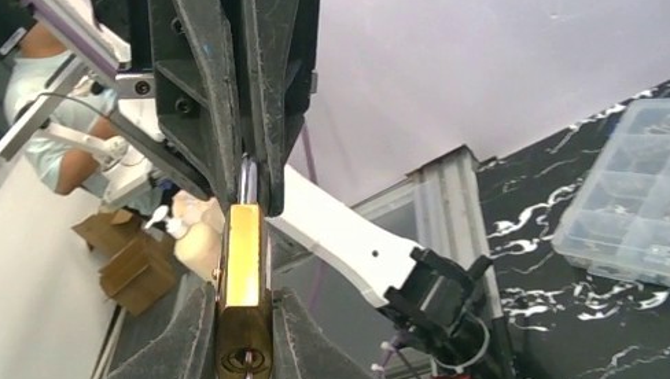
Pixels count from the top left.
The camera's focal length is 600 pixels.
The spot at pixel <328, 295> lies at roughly 33 in from the camera.
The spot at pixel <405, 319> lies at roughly 22 in from the camera.
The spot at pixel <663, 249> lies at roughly 22 in from the camera.
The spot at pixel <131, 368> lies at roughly 3 in from the camera.
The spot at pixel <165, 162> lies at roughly 20 in from the camera.
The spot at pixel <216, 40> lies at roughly 7 in from the camera.
